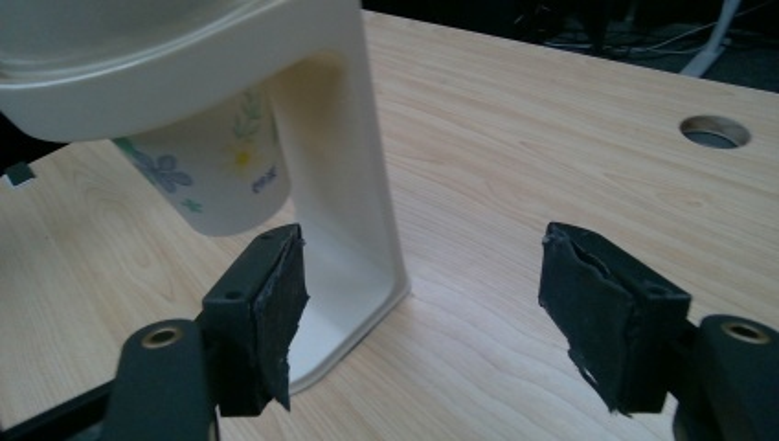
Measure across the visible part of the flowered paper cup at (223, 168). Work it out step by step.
Real size ~ 4.9 cm
Edge pixels: (160, 192), (277, 148)
Size in pixels = sqrt((277 - 160)**2 + (192 - 148)**2) = 125 px
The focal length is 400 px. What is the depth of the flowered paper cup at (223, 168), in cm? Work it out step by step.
Depth = focal length * real size / size in pixels = 400 * 4.9 / 125 = 15.7 cm
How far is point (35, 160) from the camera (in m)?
0.448
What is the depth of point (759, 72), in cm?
151.3
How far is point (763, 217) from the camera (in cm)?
26.9
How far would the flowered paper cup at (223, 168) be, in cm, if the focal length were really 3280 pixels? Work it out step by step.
Depth = focal length * real size / size in pixels = 3280 * 4.9 / 125 = 128.6 cm
